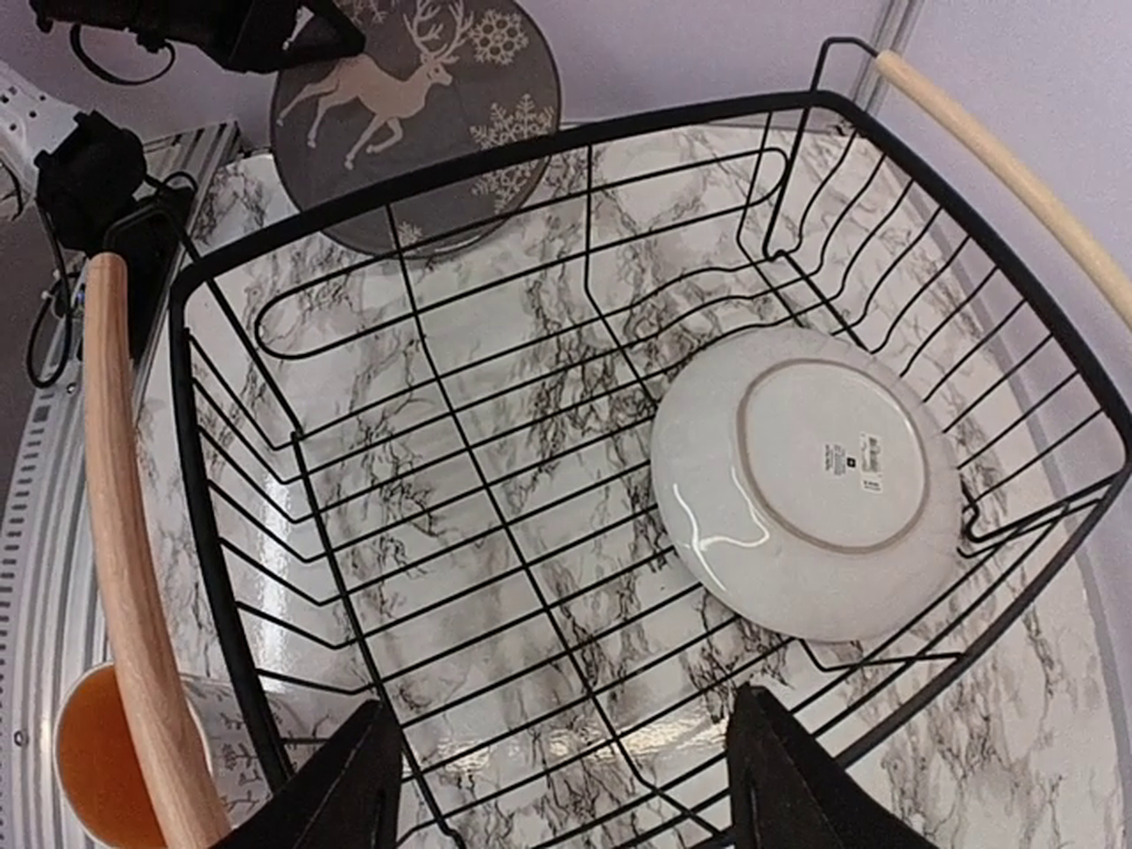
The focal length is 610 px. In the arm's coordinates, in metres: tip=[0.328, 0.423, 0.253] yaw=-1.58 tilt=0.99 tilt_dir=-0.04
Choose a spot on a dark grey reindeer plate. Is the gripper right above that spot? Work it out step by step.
Dark grey reindeer plate: pixel (453, 78)
Spot straight below the gripper: (535, 735)
Offset right in the picture: about -0.067 m
Offset up in the picture: about 0.403 m
Picture right, in the arm's axes = (cos(yaw), sin(yaw)) = (cos(-1.58), sin(-1.58)) = (-0.009, -1.000)
Picture up, in the arm's axes = (-sin(yaw), cos(yaw)) = (1.000, -0.009)
Move = offset right * picture right + offset up * picture up = -0.067 * (-0.009, -1.000) + 0.403 * (1.000, -0.009) = (0.404, 0.063) m
Target = tip + move = (0.328, 0.423) + (0.404, 0.063) = (0.732, 0.486) m
Length of the move = sqrt(0.404^2 + 0.063^2) = 0.409 m
Lined up (within 0.02 m)? 0.409 >= 0.02, so no
